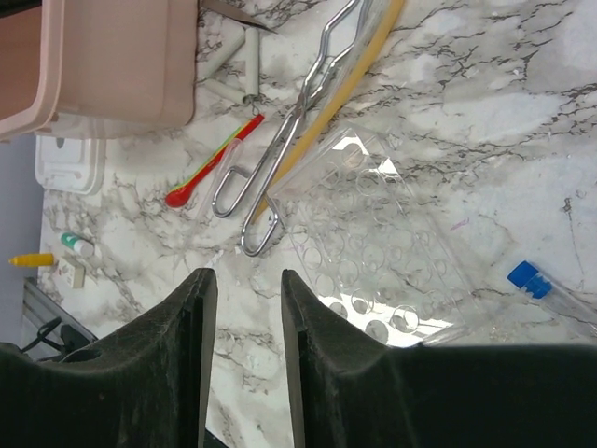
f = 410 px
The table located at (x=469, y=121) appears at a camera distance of 23 centimeters.
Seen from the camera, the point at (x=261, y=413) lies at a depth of 33 centimeters.
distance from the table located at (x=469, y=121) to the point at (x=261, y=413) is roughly 26 centimeters
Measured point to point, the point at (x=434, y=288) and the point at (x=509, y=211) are 6 centimeters apart.
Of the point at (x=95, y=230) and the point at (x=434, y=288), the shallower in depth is the point at (x=434, y=288).
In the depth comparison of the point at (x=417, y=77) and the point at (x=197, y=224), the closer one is the point at (x=417, y=77).
